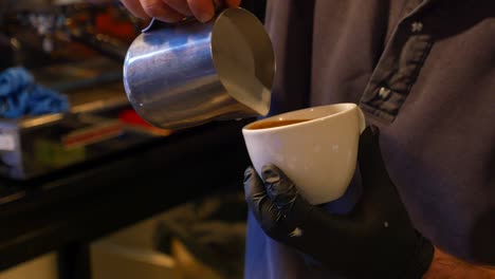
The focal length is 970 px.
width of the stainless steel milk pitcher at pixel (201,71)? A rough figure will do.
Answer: 3 inches.
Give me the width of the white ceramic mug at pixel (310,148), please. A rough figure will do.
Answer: 3 inches.
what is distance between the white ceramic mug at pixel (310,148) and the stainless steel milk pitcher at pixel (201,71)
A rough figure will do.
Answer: 4 inches.
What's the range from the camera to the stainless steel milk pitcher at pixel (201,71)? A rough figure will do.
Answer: 30 inches.
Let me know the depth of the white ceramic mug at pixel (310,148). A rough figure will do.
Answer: 28 inches.
